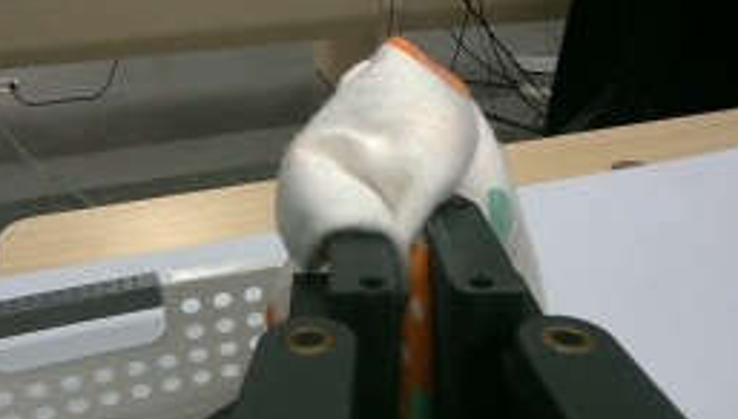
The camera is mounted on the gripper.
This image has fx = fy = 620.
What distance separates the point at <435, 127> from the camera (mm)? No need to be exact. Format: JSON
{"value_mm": 110}
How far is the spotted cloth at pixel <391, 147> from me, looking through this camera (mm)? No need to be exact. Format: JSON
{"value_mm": 106}
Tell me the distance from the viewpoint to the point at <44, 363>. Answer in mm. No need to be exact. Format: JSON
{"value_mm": 276}
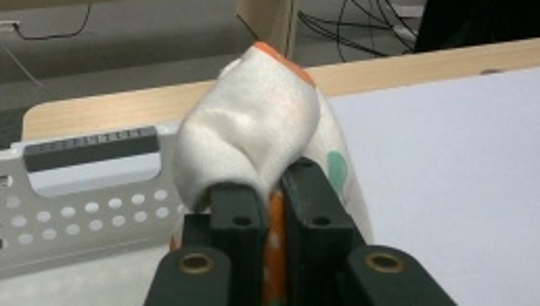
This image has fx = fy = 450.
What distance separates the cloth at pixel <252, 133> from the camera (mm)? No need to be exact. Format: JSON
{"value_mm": 103}
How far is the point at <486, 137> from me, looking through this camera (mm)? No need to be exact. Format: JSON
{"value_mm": 439}
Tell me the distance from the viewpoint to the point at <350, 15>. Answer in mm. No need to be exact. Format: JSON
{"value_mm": 2255}
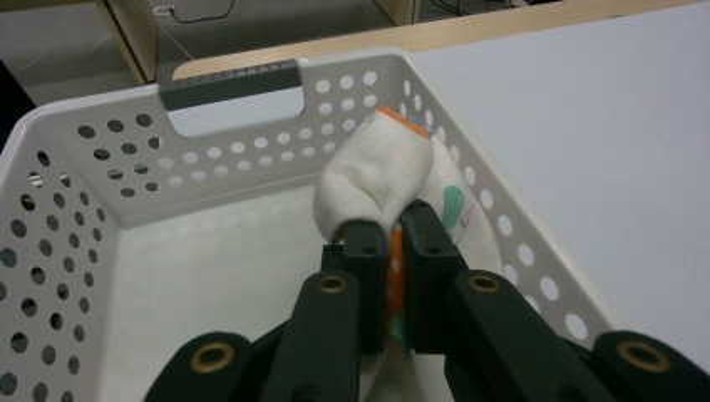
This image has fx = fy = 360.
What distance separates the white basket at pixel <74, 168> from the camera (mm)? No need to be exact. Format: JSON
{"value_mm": 202}
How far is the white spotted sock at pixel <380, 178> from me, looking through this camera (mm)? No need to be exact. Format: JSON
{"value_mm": 104}
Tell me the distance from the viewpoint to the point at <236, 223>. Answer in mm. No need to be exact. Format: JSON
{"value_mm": 236}
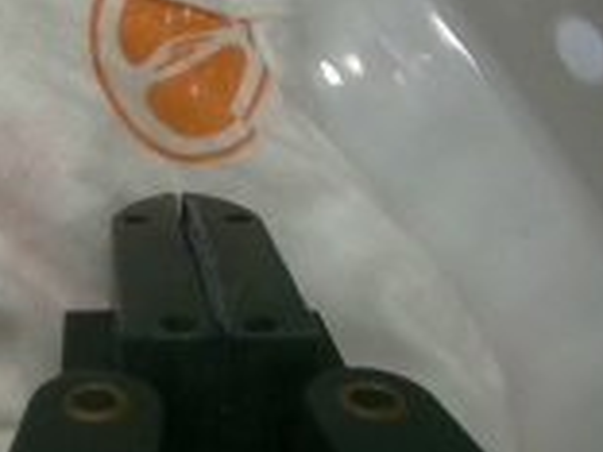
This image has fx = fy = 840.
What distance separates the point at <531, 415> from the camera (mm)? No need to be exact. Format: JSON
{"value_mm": 125}
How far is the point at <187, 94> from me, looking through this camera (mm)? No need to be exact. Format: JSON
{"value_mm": 106}
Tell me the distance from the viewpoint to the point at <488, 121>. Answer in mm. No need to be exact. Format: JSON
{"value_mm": 133}
